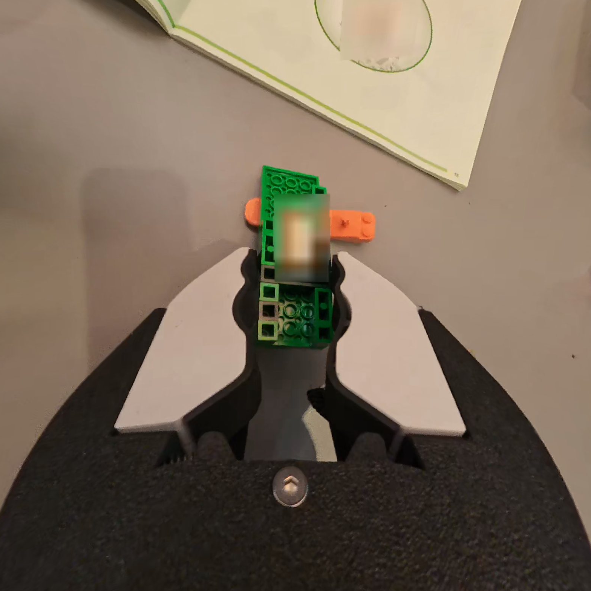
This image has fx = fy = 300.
| camera distance the open instruction booklet at 265,44 minus the spot at 464,382 (centimeters) | 9.8 |
| depth to the green brick build at 294,320 (centimeters) | 13.4 |
| farther of the spot at 225,427 and the spot at 353,72 | spot at 353,72 |
| the orange brick separator at 353,224 z-depth (centimeters) | 16.6 |
| the spot at 114,322 observed depth (centimeters) | 14.7 |
| nearest pick (the spot at 571,200, the spot at 291,144) | spot at 291,144 |
| range to the spot at 328,382 (centimeters) | 7.5 |
